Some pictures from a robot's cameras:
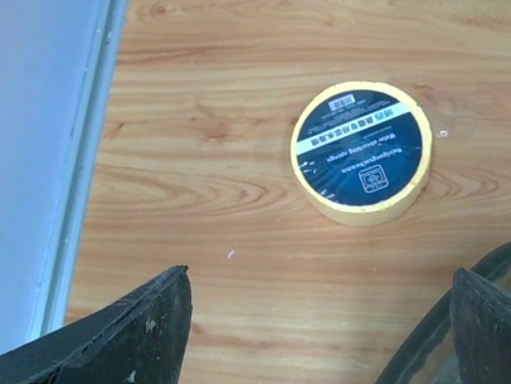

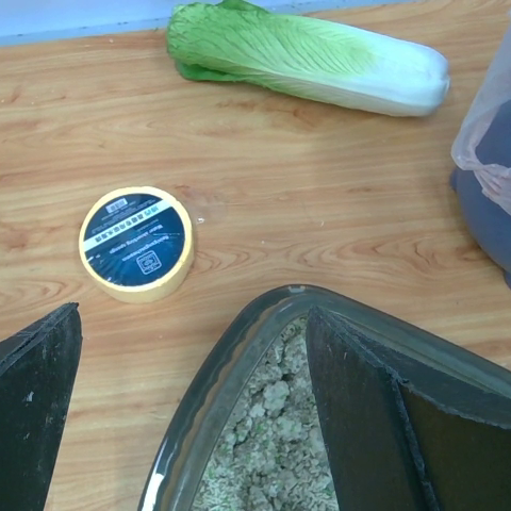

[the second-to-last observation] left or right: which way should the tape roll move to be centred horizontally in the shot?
left
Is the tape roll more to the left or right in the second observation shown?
left
